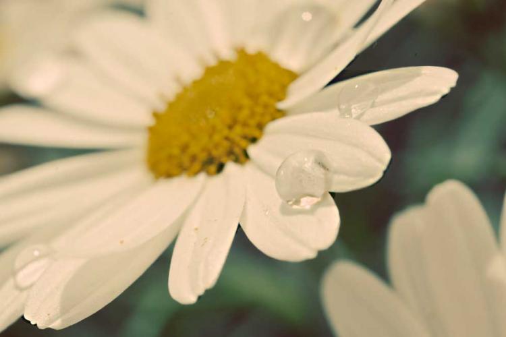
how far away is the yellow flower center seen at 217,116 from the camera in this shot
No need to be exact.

9 centimetres

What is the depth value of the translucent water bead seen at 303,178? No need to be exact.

7 centimetres

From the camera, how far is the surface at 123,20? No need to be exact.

12 centimetres

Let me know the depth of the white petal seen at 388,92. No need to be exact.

7 centimetres

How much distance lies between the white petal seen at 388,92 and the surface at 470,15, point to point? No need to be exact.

2 centimetres

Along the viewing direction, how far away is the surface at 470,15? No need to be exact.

9 centimetres

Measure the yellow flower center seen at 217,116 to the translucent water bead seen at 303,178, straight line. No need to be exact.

2 centimetres

